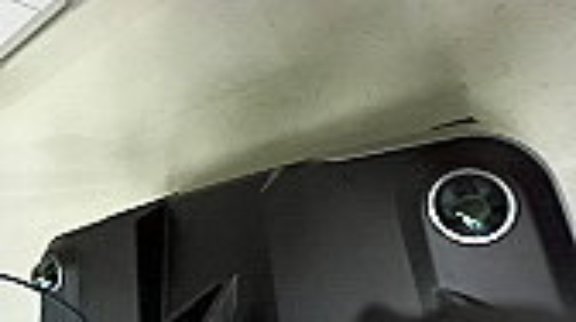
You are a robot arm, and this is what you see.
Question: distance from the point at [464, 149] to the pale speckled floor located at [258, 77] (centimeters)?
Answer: 46.9

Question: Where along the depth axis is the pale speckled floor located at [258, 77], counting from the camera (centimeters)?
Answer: 62.7

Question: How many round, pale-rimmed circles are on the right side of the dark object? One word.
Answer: One

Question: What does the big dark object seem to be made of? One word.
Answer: Plastic

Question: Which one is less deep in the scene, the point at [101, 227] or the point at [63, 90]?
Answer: point at [101, 227]

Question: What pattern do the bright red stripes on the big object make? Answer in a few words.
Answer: No red stripes; it's plain dark.

